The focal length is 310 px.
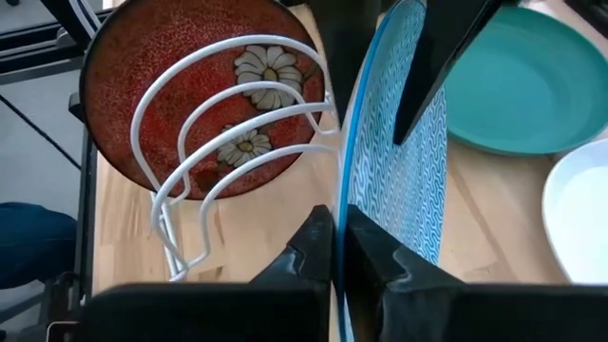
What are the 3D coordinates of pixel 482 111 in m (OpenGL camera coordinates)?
(0.225, 0.076, -0.387)

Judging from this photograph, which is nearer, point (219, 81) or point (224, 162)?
point (219, 81)

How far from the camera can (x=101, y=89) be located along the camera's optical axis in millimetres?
237

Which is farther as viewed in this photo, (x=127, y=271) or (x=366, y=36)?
(x=127, y=271)

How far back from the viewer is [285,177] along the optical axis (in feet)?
1.210

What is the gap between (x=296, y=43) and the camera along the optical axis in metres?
0.271

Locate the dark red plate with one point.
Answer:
(176, 68)

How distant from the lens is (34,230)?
597 millimetres

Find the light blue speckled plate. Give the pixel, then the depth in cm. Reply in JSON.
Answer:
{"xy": [399, 180], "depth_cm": 15.4}

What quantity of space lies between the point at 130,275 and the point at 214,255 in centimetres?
9.0

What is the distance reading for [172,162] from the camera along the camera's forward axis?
305mm

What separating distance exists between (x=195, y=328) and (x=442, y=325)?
31mm

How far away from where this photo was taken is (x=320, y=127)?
1.287ft

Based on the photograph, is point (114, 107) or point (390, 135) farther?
point (114, 107)

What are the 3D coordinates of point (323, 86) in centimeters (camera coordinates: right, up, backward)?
(2.0, 8.6, -31.2)

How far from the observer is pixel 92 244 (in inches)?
13.57

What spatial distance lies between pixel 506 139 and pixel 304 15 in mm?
353

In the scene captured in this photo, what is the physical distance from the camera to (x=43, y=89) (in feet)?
4.892

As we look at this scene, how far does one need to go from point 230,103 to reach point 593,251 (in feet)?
1.269
